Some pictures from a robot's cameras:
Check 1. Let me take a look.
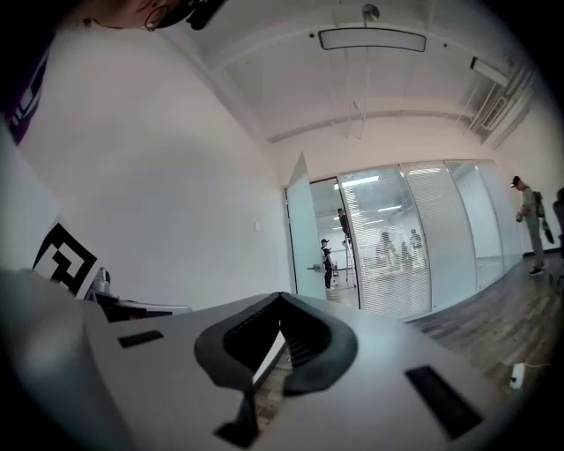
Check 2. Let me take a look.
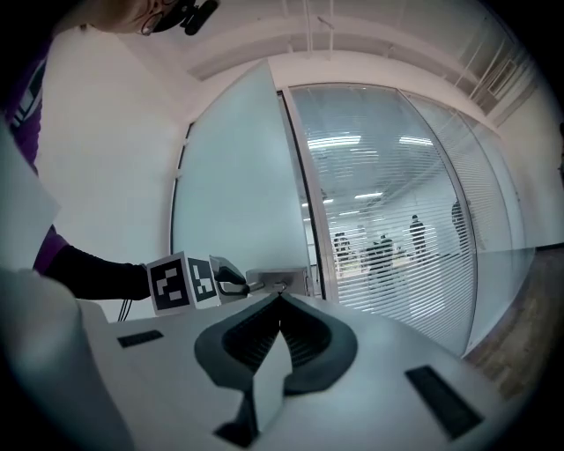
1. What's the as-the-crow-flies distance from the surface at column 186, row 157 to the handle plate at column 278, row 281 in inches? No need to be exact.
The surface at column 186, row 157 and the handle plate at column 278, row 281 sit about 45 inches from each other.
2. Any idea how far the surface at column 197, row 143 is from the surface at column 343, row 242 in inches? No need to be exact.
The real-world distance between the surface at column 197, row 143 and the surface at column 343, row 242 is approximately 49 inches.
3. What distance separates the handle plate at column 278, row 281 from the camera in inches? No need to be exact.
Seen from the camera, the handle plate at column 278, row 281 lies at a depth of 12 inches.
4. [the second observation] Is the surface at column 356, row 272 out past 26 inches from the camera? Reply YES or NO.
NO
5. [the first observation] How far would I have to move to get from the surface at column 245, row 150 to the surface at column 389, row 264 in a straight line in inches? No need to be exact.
The distance from the surface at column 245, row 150 to the surface at column 389, row 264 is 91 inches.
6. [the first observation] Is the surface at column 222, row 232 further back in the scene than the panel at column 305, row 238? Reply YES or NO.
NO
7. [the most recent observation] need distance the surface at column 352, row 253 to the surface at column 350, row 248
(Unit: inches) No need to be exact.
The surface at column 352, row 253 and the surface at column 350, row 248 sit about 1 inch from each other.
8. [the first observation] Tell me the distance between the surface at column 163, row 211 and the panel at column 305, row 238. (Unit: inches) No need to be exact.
Measured in 3D, the distance from the surface at column 163, row 211 to the panel at column 305, row 238 is 52 inches.
